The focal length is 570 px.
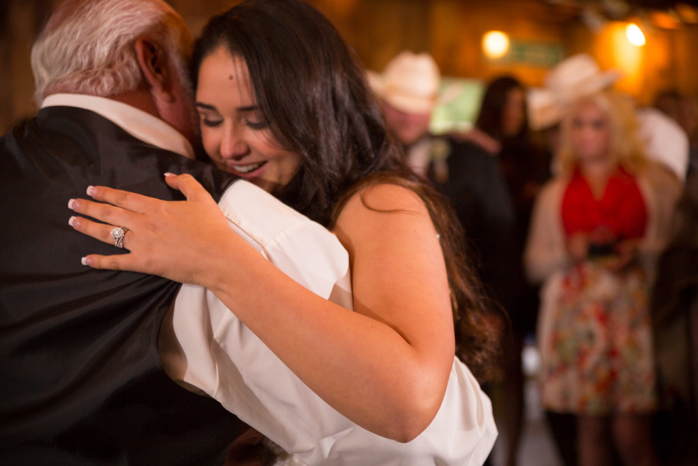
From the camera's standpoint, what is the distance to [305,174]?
116cm

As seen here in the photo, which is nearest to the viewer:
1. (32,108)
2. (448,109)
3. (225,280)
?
(225,280)

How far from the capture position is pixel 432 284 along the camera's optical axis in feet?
3.02

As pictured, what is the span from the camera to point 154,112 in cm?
112

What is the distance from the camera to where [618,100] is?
9.13ft

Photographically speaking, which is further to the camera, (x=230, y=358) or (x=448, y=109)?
(x=448, y=109)

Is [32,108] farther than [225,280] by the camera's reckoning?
Yes

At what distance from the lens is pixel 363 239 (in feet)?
3.18

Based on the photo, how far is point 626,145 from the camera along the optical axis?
8.82 ft

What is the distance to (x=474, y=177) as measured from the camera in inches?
104

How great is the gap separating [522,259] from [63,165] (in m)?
2.54

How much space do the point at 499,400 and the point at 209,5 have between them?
3.69 m

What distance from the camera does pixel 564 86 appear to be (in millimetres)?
3131

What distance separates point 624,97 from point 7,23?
406 centimetres

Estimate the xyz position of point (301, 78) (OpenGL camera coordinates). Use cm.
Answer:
(-9, 30, -109)

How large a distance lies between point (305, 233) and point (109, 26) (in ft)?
1.81

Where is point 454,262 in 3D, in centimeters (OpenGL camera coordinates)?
(24, -7, -127)

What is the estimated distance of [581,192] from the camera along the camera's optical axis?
2.71m

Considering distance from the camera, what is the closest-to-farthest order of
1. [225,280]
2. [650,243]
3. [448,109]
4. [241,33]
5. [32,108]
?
1. [225,280]
2. [241,33]
3. [650,243]
4. [32,108]
5. [448,109]

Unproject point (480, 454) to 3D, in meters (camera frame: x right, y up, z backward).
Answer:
(0.24, -0.41, -1.05)

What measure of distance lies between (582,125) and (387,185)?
2.05 meters

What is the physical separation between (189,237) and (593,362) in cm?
226

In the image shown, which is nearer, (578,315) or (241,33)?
(241,33)
